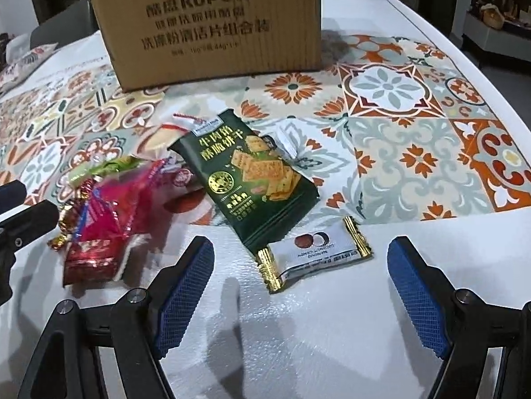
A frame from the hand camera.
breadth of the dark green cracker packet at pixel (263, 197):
4.7cm
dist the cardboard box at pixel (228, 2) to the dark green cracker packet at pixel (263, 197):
18.0cm
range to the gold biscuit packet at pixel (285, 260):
13.1cm
